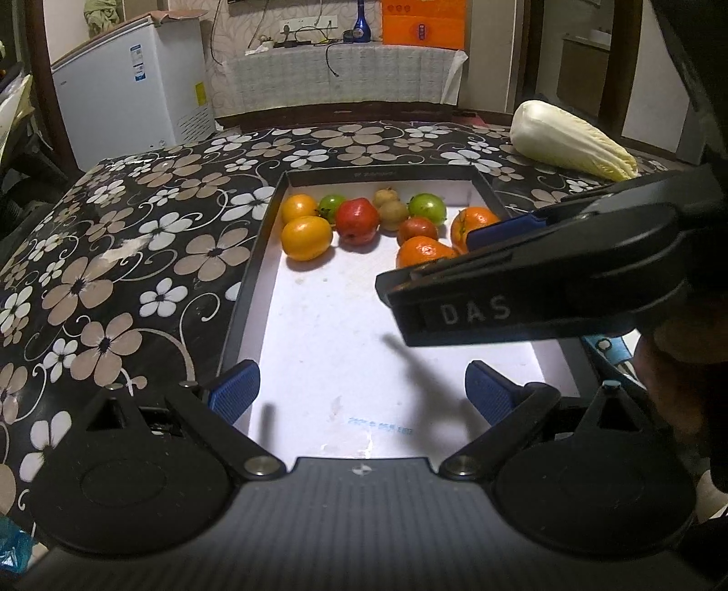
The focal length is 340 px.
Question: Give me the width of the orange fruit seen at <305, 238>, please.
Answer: 3.8 centimeters

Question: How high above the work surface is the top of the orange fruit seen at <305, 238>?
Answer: 3.4 centimeters

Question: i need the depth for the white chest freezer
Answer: 121.6 centimeters

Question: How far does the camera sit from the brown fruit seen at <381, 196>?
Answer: 28.6 centimeters

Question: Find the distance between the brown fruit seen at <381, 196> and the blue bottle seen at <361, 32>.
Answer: 179.2 centimeters

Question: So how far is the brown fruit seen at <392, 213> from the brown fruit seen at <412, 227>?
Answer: 3.8 centimeters

